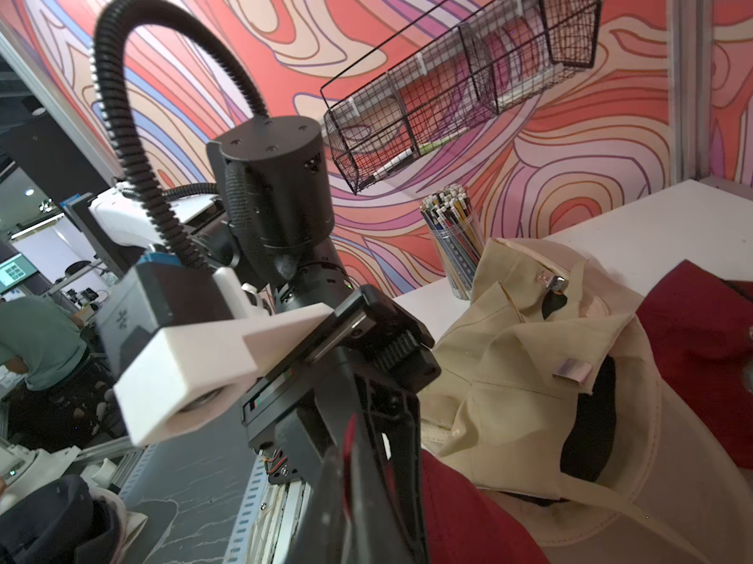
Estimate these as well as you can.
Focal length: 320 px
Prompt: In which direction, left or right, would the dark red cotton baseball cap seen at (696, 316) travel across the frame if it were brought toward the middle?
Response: left

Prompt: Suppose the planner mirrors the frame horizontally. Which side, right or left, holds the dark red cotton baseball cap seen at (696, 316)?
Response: left

